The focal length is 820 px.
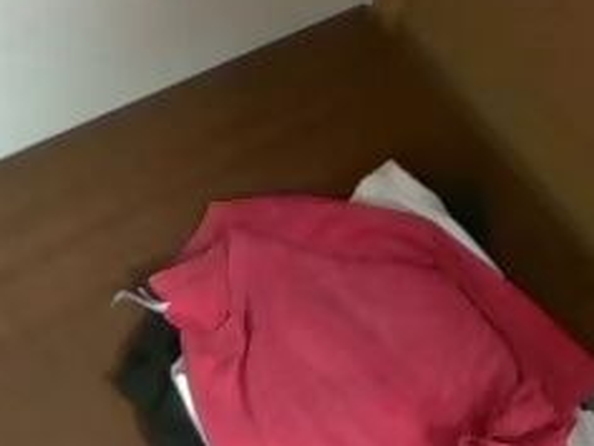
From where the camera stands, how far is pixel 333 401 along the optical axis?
57.6cm

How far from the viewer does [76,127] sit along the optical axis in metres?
0.698

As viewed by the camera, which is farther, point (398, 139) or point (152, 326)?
point (398, 139)

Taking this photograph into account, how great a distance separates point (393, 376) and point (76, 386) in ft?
0.748

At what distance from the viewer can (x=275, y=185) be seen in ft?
2.266

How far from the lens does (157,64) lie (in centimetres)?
69.6

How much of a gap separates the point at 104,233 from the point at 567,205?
1.249ft

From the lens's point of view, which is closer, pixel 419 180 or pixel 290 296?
pixel 290 296

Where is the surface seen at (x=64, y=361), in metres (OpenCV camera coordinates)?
(-0.173, 0.103, 0.591)

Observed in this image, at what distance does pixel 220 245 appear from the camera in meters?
0.631

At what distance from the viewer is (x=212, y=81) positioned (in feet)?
2.426

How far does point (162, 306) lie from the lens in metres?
0.597

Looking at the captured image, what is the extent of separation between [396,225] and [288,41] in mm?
228

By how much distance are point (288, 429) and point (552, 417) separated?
177mm

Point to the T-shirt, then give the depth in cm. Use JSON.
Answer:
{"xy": [366, 394], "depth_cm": 58.2}

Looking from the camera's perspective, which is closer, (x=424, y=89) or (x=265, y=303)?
(x=265, y=303)

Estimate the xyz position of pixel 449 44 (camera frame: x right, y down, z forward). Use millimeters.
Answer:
(134, -161, 759)

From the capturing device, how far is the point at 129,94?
0.707 meters
